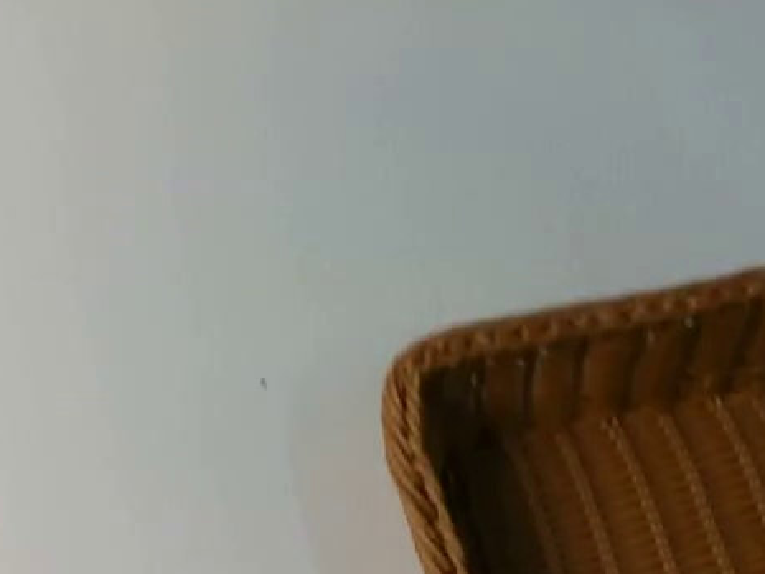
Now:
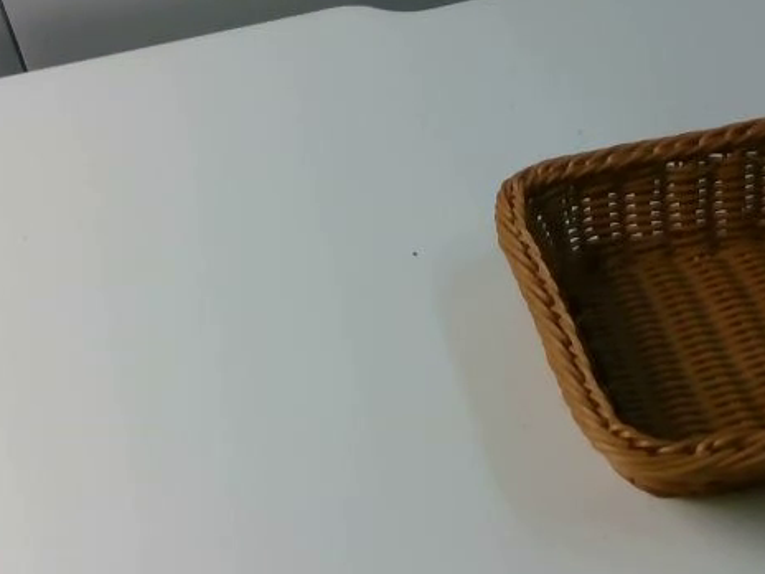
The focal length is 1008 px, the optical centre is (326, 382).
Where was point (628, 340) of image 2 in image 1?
[530, 555]
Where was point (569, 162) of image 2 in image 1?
[475, 334]
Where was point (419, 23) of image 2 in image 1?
out of view
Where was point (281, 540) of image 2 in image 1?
out of view
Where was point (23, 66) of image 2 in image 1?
out of view
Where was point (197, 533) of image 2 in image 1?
out of view
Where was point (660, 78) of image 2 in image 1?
[562, 113]
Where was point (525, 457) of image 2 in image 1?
out of view
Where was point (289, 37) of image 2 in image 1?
out of view
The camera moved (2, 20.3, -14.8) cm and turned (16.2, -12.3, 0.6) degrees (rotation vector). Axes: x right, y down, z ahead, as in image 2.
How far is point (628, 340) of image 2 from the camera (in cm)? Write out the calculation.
Match in image 1: (530, 555)
Lens distortion: small
Corrected for the turn = (530, 555) rotated by (-16.2, 12.3, -0.6) degrees = (809, 896)
Disparity in y = 896 − 340 = 556 px
Pixels from centre = 896 − 382 = 514 px
Depth = (focal length × move down − pixels from centre × move ahead) / disparity = (1008 × 20.3 − 514 × (-14.8)) / 556 = (20462.4 − (-7607.2)) / 556 = 28069.6 / 556 = 50.5 cm
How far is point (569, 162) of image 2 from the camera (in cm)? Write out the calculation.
Match in image 1: (475, 334)
Lens distortion: small
Corrected for the turn = (475, 334) rotated by (-16.2, 12.3, -0.6) degrees = (717, 627)
Disparity in y = 627 − 162 = 465 px
Pixels from centre = 627 − 382 = 245 px
Depth = (focal length × move down − pixels from centre × move ahead) / disparity = (1008 × 20.3 − 245 × (-14.8)) / 465 = (20462.4 − (-3626)) / 465 = 24088.4 / 465 = 51.8 cm
